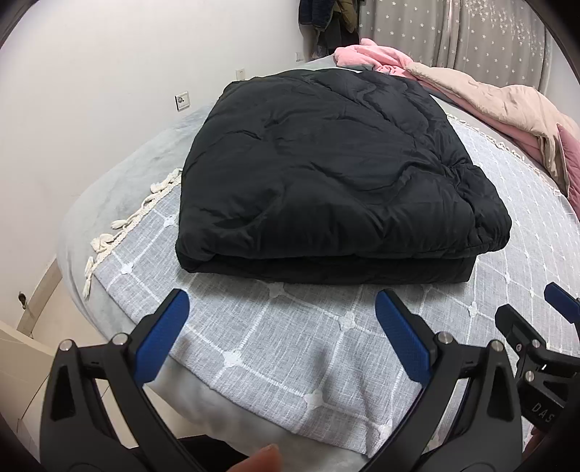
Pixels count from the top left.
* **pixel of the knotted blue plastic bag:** Not visible
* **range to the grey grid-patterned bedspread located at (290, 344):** 5.6 inches
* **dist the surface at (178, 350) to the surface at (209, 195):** 4.6 inches
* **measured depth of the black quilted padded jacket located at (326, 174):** 5.7 inches
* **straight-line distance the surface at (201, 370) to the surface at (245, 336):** 1.7 inches
